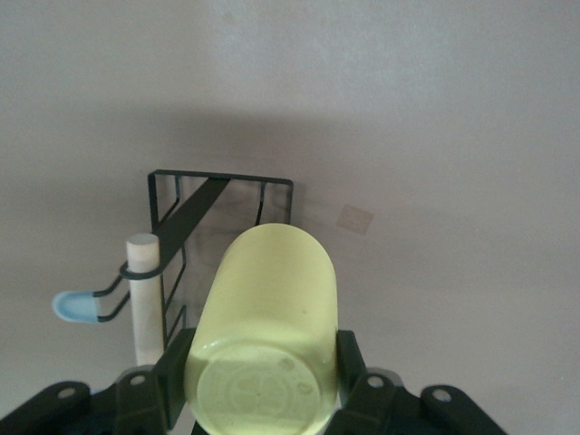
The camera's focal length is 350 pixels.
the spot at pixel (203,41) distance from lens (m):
0.283
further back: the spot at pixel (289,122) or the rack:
spot at pixel (289,122)
